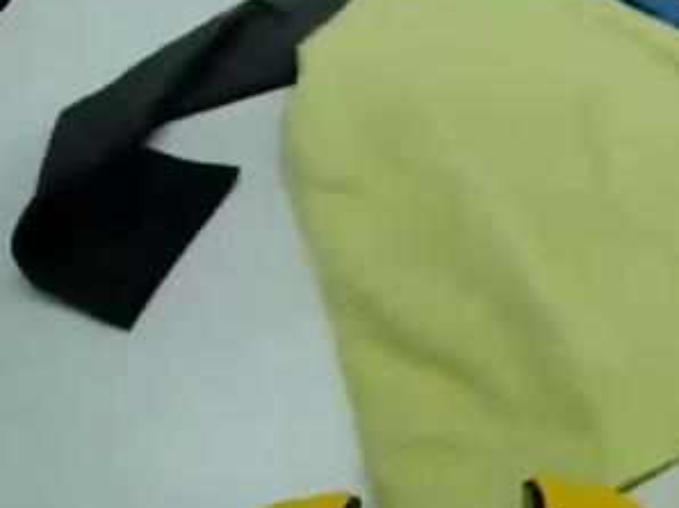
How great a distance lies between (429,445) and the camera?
14.0 cm

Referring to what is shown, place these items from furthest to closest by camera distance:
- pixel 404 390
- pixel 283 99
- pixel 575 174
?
1. pixel 283 99
2. pixel 575 174
3. pixel 404 390

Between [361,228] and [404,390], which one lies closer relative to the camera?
[404,390]

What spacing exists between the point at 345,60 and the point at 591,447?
0.772 feet

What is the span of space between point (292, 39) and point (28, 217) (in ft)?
0.63

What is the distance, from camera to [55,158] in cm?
23.4

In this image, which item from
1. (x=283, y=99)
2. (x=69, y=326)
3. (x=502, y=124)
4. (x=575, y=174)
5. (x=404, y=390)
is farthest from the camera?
(x=283, y=99)

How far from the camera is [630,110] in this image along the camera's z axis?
23.4cm

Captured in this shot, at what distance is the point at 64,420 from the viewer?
15.5 centimetres

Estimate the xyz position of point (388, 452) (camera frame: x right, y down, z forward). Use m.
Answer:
(0.014, 0.061, 0.140)

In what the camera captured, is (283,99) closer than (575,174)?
No

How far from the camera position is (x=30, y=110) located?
291 millimetres

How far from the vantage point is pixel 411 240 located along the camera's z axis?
18.8 cm

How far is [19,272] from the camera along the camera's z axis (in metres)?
0.20

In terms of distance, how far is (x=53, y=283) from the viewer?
0.19m

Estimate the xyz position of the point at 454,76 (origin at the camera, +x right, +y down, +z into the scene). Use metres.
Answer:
(0.062, -0.101, 0.256)

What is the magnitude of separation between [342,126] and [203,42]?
5.06 inches

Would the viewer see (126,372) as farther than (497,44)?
No

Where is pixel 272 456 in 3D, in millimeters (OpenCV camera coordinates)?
(-23, 63, 144)

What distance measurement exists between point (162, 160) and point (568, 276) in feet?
0.64

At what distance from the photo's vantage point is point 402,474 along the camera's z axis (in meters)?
0.14

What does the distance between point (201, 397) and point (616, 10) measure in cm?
40.8

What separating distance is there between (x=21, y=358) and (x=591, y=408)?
0.731ft
